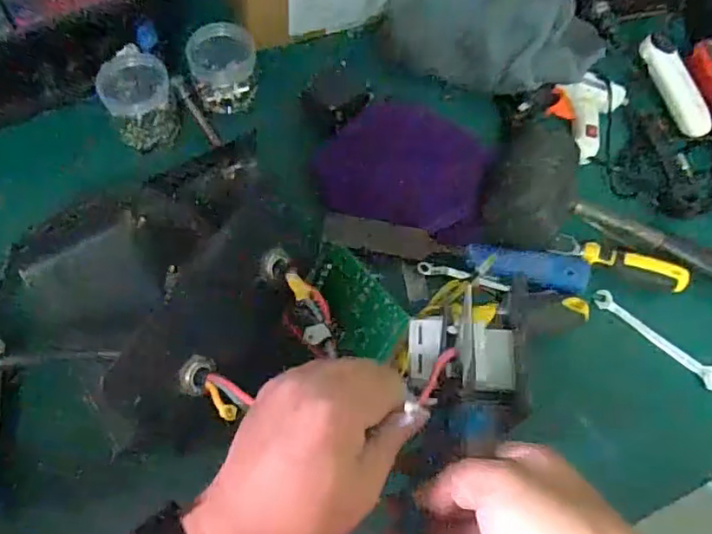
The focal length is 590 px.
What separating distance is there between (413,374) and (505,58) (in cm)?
40.7

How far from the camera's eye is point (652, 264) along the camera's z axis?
0.524 meters

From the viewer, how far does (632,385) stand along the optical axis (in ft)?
1.638

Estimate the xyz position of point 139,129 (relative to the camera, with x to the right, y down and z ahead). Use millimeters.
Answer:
(-207, -130, 547)

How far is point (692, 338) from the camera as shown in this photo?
1.724ft

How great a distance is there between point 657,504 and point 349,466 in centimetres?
31.9

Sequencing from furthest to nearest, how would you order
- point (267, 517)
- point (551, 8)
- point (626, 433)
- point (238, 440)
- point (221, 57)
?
point (551, 8) > point (221, 57) > point (626, 433) > point (238, 440) > point (267, 517)

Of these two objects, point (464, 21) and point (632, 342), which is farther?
point (464, 21)

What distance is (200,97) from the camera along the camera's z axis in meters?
0.564

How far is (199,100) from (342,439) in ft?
1.367

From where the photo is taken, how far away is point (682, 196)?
0.574m

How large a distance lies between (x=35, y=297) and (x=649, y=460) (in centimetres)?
50.6

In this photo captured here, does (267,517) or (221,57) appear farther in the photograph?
(221,57)

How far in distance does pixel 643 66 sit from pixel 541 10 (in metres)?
0.116

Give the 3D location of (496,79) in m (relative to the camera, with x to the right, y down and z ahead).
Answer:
(0.140, -0.190, 0.615)

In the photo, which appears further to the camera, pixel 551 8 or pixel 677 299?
pixel 551 8

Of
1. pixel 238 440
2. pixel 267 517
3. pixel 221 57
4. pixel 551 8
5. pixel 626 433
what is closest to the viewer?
pixel 267 517

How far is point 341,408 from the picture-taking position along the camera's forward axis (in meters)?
0.258

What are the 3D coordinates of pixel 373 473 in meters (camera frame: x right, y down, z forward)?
(0.007, 0.097, 0.273)

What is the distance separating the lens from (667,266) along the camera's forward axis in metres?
0.520

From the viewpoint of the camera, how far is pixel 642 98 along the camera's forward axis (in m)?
0.615

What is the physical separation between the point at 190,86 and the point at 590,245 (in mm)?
398

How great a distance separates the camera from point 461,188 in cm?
55.3
